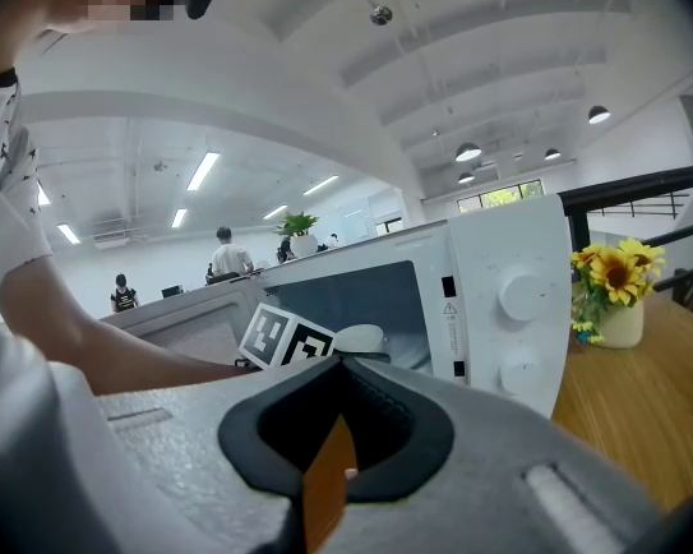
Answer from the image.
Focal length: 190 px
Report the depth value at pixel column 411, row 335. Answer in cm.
37.9 centimeters
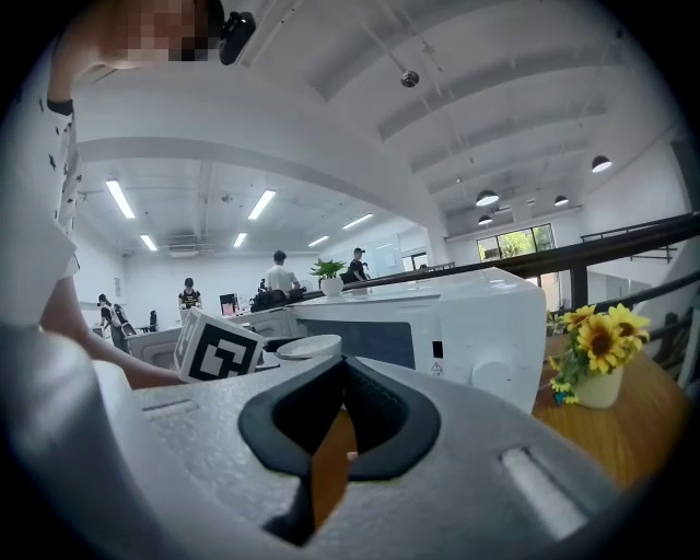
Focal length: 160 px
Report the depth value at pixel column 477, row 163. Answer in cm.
295.8 centimeters
